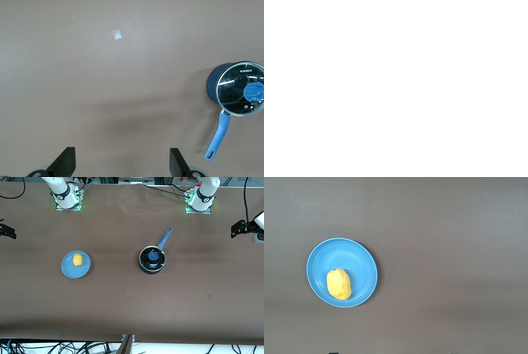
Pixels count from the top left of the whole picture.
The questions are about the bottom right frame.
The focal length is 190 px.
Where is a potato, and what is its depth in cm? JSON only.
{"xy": [339, 283], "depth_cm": 51.2}
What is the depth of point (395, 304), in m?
0.58
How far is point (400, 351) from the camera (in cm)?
62.4
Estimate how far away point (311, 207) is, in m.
0.50
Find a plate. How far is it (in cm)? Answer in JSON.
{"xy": [361, 264], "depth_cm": 54.1}
